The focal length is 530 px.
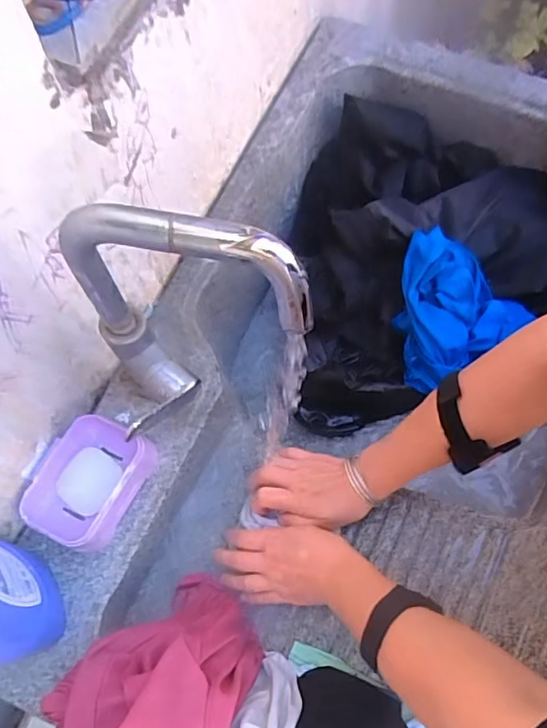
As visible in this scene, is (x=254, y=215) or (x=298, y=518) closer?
(x=298, y=518)

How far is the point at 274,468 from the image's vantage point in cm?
55.6

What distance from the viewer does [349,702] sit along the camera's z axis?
412mm

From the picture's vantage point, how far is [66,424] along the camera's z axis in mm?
564

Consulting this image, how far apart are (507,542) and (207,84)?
56.1 centimetres

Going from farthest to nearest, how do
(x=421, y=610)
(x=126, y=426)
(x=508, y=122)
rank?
(x=508, y=122) → (x=126, y=426) → (x=421, y=610)

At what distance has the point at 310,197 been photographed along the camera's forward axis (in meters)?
0.823

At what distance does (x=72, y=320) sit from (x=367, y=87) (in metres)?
0.497

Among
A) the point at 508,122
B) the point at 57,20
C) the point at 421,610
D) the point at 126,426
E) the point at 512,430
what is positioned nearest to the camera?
the point at 421,610

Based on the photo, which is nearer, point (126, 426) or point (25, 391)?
point (25, 391)

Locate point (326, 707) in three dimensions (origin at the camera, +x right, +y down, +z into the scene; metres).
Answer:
(0.043, 0.294, 0.400)

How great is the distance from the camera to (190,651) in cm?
41.5

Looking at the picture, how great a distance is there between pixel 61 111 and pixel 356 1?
609mm

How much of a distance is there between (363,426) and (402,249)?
0.232 metres

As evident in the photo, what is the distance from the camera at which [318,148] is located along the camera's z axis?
830mm

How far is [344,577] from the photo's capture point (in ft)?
1.422

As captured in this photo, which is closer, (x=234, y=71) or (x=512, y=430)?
(x=512, y=430)

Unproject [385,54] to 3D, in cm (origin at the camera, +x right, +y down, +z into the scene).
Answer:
(15.1, -37.6, 76.9)

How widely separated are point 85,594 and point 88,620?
2.5cm

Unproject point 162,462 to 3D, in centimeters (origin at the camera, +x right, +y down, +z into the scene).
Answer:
(-11.1, 10.8, 55.7)

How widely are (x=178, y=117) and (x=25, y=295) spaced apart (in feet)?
0.805

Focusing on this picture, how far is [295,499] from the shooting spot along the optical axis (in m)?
0.527

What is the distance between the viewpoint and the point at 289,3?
0.744 m
